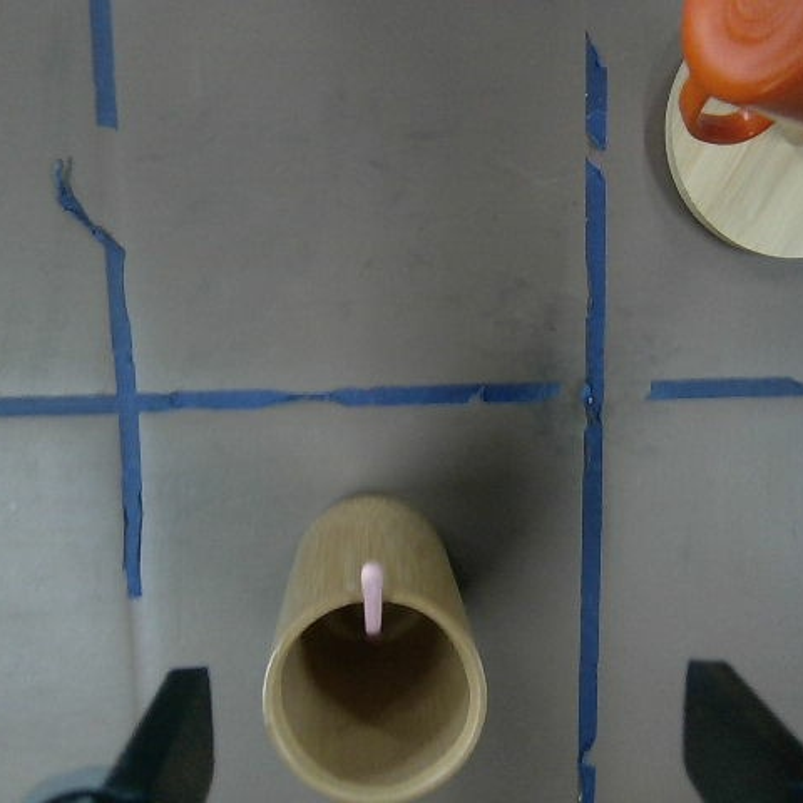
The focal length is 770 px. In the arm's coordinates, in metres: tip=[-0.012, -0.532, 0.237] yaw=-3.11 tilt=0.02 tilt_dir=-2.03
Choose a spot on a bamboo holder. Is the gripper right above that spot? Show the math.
Bamboo holder: at (367, 544)
Where the gripper would land: (407, 481)
Gap right in the image ≈ -0.019 m
Gap up in the image ≈ -0.012 m
Image right, in the arm's axes = (cos(yaw), sin(yaw)) = (cos(-3.11), sin(-3.11)) = (-1.000, -0.032)
Image up, in the arm's axes = (-sin(yaw), cos(yaw)) = (0.032, -1.000)
Move = gap right × image right + gap up × image up = -0.019 × (-1.000, -0.032) + (-0.012) × (0.032, -1.000) = (0.019, 0.013) m
New position = tip + move = (-0.012, -0.532) + (0.019, 0.013) = (0.007, -0.519) m
Length of the move = √(0.019² + 0.013²) = 0.023 m
Lined up (within 0.02 m)? 0.023 ≥ 0.02, so no
